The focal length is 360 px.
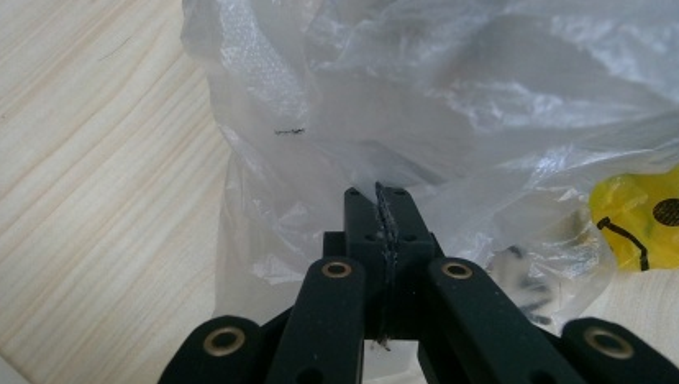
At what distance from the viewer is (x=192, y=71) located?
7.69 inches

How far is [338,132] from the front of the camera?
124mm

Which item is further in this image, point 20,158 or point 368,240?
point 20,158

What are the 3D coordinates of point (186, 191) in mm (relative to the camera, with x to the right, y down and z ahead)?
(-75, 0, 174)

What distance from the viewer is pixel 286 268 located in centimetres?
16.2

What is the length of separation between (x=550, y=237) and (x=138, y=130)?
207 millimetres

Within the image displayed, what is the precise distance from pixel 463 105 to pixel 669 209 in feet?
0.371

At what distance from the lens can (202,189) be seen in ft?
0.571

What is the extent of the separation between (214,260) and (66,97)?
0.123 metres

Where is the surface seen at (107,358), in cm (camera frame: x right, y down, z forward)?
(-9.8, 7.0, 15.1)

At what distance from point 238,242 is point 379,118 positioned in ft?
0.300

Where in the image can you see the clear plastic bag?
[453,109]

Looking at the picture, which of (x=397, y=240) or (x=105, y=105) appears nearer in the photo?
(x=397, y=240)

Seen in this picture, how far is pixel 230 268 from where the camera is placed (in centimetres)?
16.2

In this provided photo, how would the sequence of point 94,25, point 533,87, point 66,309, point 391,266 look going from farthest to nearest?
point 94,25 → point 66,309 → point 533,87 → point 391,266

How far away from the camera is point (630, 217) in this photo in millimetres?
149

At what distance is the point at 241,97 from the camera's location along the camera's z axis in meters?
0.142

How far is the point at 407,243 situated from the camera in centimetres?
7.9
